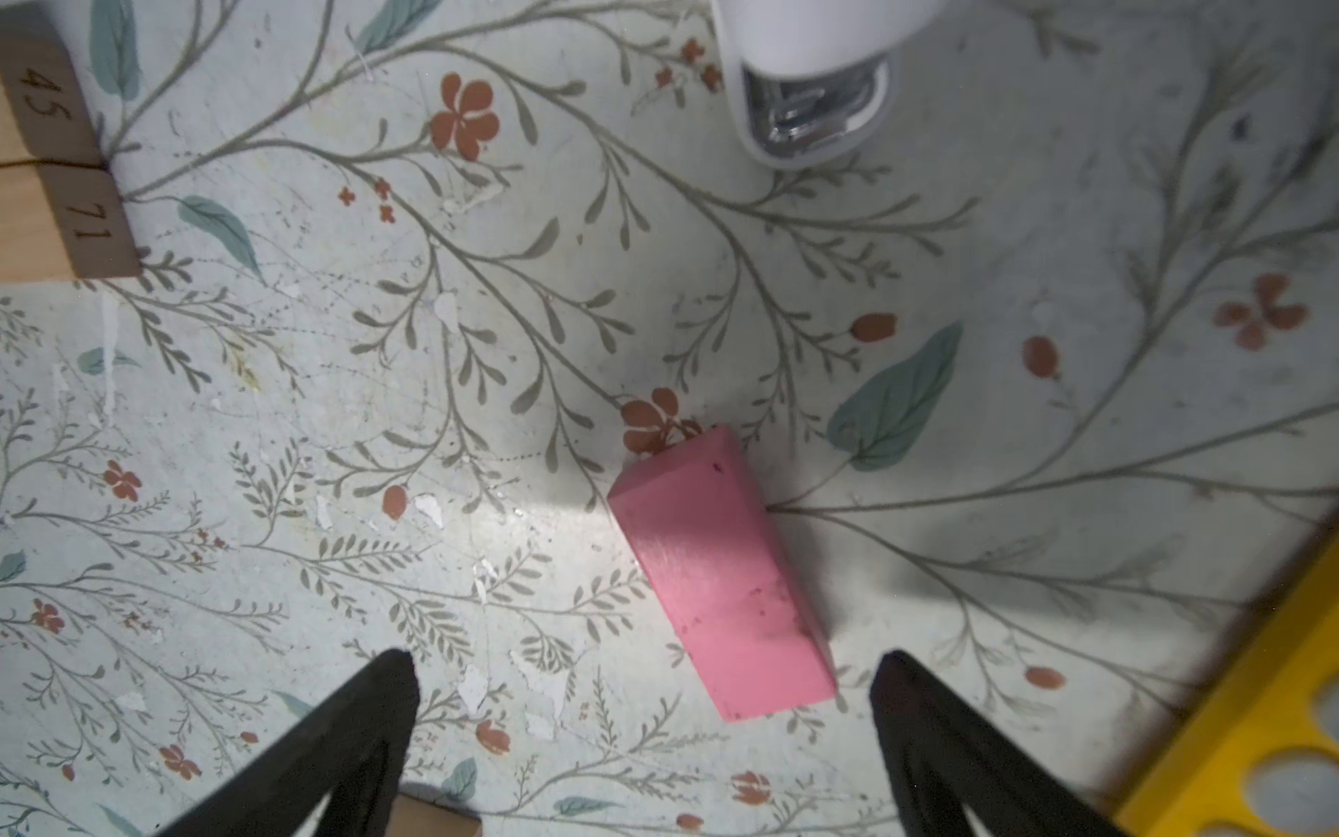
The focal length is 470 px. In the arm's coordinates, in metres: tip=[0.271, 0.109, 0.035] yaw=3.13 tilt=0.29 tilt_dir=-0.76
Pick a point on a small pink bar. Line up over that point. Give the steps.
Small pink bar: at (685, 498)
Where the gripper would land: (655, 623)
Gap right in the picture ≈ 0.007 m
Gap up in the picture ≈ 0.031 m
Picture right, in the arm's axes = (cos(yaw), sin(yaw)) = (cos(3.13), sin(3.13)) = (-1.000, 0.012)
Picture up, in the arm's axes = (-sin(yaw), cos(yaw)) = (-0.012, -1.000)
Move = gap right × picture right + gap up × picture up = 0.007 × (-1.000, 0.012) + 0.031 × (-0.012, -1.000) = (-0.007, -0.031) m
Goal = tip + move = (0.271, 0.109) + (-0.007, -0.031) = (0.264, 0.078) m
Distance to move = √((-0.007)² + (-0.031)²) = 0.032 m
Lined up before moving (within 0.02 m)? 0.032 ≥ 0.02, so no
